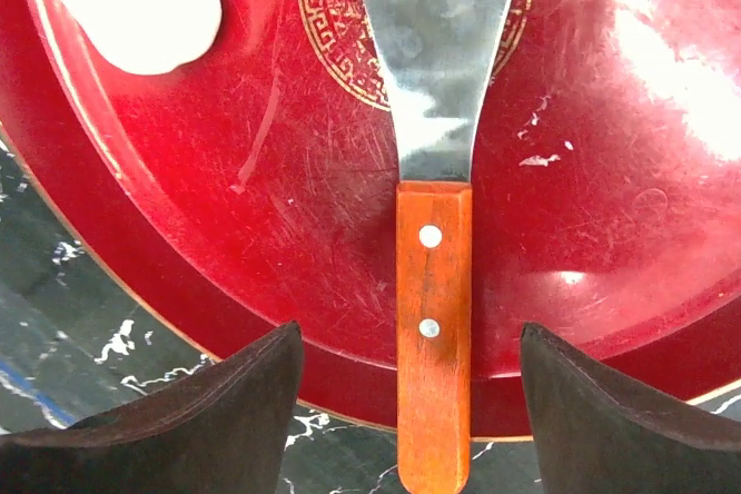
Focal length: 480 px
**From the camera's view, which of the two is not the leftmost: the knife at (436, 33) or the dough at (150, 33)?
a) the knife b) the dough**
a)

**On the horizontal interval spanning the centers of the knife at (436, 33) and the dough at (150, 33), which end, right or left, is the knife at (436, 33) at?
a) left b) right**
b)

